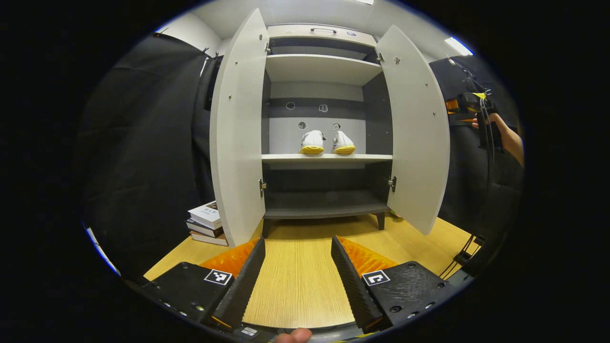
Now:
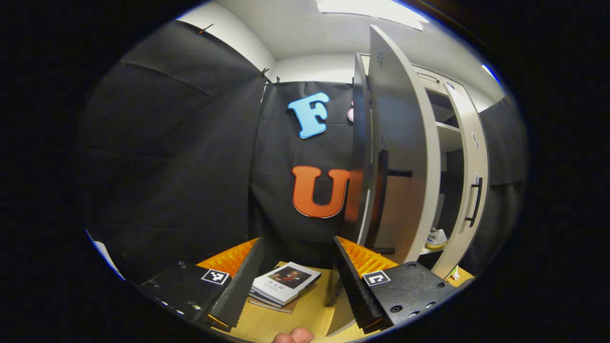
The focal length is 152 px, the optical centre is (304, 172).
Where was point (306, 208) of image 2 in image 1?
hidden
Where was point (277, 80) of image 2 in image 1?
[216, 55]
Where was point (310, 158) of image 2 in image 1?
hidden
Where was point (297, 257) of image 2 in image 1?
hidden
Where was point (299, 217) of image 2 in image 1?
hidden
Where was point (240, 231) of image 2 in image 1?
[188, 179]
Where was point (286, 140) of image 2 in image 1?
hidden
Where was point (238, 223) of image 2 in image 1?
[186, 172]
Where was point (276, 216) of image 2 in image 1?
hidden
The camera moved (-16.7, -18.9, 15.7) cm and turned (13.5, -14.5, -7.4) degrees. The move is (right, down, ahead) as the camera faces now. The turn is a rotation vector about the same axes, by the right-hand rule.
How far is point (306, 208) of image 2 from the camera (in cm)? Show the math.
Match in image 1: hidden, so can't triangulate
Depth by eye ~ 77.3 cm
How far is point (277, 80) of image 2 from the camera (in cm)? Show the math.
Match in image 1: (216, 55)
Lens distortion: too large to triangulate
Depth by eye ~ 89.1 cm
